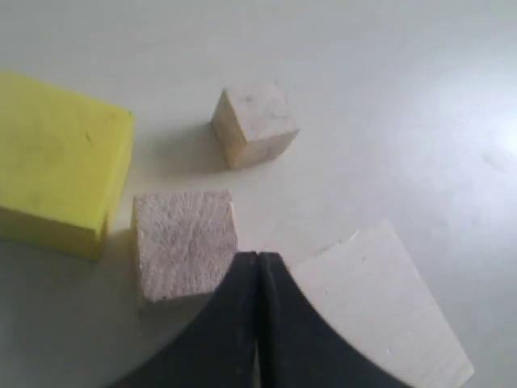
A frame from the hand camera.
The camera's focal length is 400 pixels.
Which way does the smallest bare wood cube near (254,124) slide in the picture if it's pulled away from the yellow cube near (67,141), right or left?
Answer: right
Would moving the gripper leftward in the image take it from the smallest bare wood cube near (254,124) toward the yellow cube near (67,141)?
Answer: yes
